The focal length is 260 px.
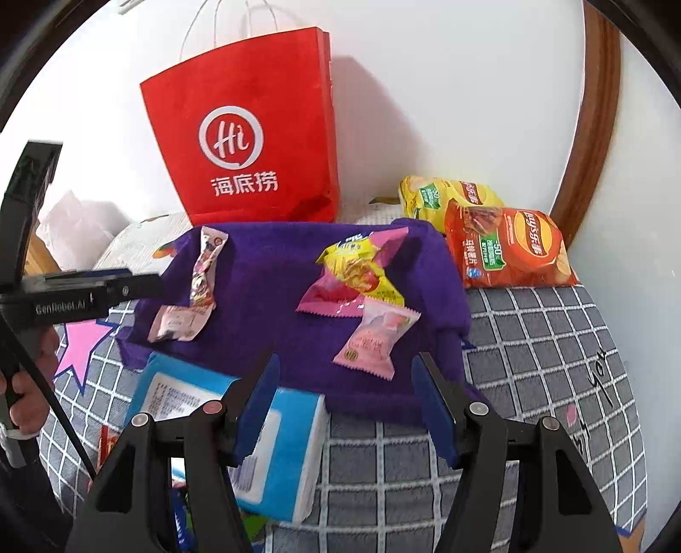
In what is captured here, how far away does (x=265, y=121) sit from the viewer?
0.763ft

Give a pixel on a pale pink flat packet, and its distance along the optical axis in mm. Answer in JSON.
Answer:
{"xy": [178, 323], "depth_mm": 234}

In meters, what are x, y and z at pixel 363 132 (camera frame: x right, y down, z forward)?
(0.026, -0.245, 0.355)

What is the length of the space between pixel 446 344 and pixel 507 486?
0.468ft

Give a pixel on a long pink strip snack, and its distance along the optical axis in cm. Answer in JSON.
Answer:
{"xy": [204, 268], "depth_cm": 28.1}

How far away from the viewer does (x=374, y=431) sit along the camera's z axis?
0.621 feet

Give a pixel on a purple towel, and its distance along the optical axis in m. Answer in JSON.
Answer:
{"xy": [273, 272], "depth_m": 0.305}

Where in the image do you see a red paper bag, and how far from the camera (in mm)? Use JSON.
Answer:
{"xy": [251, 145], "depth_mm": 254}

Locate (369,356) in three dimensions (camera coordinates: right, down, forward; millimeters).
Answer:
(19, 56, 214)

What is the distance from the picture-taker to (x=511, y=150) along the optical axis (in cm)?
35.0

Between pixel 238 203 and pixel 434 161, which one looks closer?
pixel 238 203

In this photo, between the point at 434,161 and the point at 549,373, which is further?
the point at 434,161

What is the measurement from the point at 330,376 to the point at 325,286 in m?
0.086

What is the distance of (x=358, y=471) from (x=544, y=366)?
210mm

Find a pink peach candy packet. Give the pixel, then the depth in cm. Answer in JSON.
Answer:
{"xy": [377, 336], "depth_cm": 22.0}

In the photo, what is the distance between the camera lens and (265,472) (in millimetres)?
121

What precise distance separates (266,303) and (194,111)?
9.69 inches

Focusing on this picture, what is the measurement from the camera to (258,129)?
0.782 ft

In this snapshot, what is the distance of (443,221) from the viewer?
32.3 centimetres

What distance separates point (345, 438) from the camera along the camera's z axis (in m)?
0.186

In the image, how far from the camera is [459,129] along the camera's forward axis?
338 mm

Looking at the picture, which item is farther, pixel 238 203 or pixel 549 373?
pixel 238 203
